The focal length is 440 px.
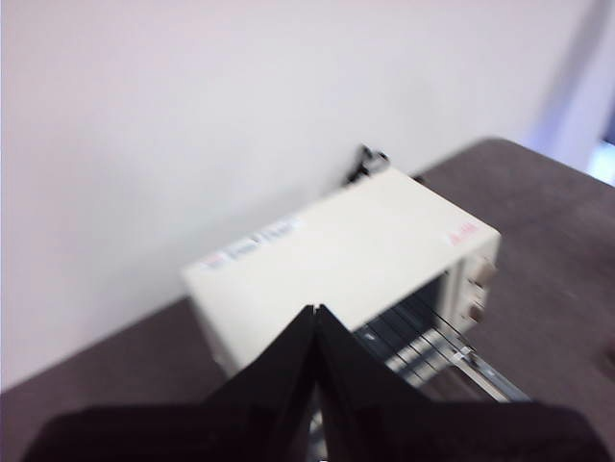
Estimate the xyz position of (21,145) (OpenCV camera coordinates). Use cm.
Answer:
(-35.9, -10.5, 53.7)

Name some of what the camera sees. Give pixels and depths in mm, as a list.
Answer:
- oven (356,255): 538 mm

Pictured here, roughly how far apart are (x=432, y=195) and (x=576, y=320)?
316mm

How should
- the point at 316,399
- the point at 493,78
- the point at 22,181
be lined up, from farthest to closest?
the point at 493,78, the point at 22,181, the point at 316,399

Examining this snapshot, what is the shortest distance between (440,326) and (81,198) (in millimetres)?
540

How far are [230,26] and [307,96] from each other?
17.8 centimetres

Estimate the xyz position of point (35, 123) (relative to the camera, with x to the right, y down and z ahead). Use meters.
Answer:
(-0.340, -0.131, 0.533)

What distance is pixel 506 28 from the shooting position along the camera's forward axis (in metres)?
0.946

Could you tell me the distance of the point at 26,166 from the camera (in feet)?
1.810

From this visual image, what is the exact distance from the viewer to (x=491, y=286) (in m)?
0.755

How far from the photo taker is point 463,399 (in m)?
0.608

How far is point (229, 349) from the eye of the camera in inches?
18.16

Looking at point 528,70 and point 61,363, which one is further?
point 528,70

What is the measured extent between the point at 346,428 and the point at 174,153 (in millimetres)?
634

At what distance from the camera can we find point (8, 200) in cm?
56.1

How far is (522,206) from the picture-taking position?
35.48 inches

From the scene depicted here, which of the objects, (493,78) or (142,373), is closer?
(142,373)

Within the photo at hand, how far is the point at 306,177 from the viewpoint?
2.739 ft
